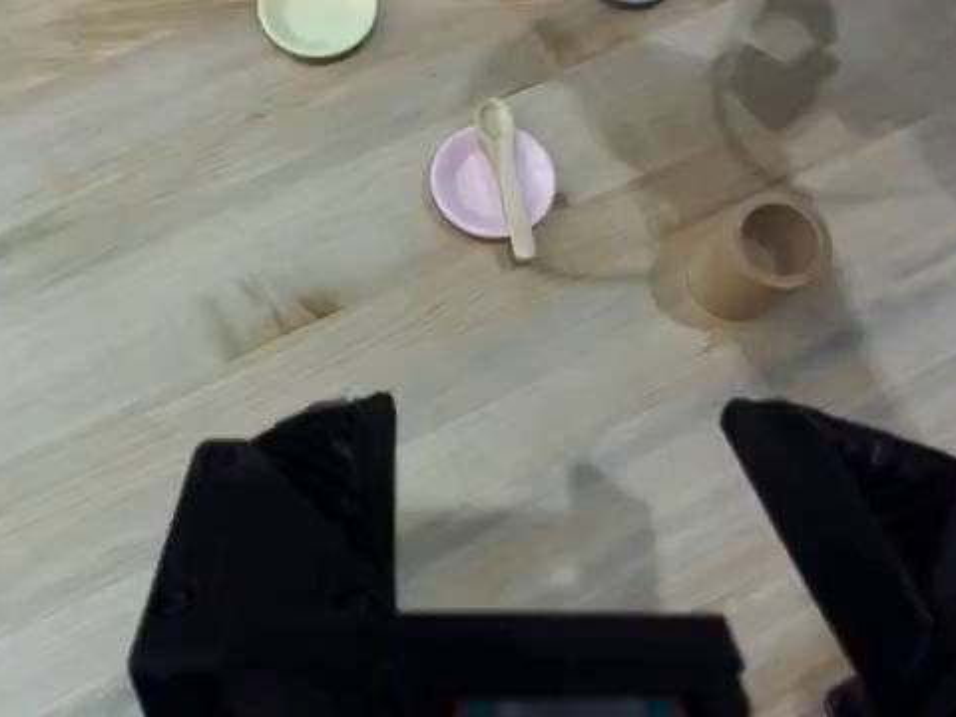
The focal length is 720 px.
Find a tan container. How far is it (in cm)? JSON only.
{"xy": [755, 261], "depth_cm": 44.3}
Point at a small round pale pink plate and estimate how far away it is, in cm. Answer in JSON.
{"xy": [465, 192], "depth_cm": 46.6}
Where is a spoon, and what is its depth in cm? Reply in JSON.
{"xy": [494, 120], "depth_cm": 46.4}
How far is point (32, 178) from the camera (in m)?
0.464
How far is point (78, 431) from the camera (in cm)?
42.5
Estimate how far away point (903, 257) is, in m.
0.467
